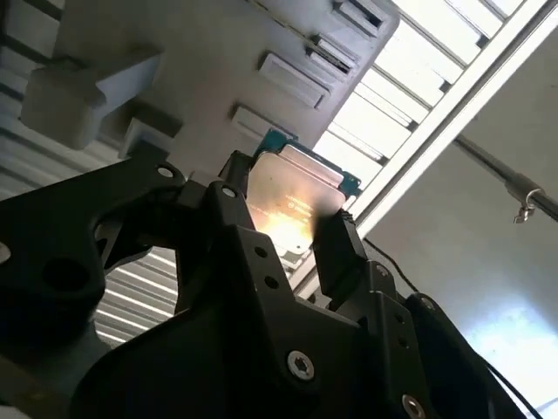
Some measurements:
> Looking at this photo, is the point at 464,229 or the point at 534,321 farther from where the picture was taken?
the point at 534,321
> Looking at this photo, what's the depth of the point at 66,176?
roughly 328 mm
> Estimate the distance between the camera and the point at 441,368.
roughly 96 mm
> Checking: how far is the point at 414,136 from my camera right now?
roughly 313 mm
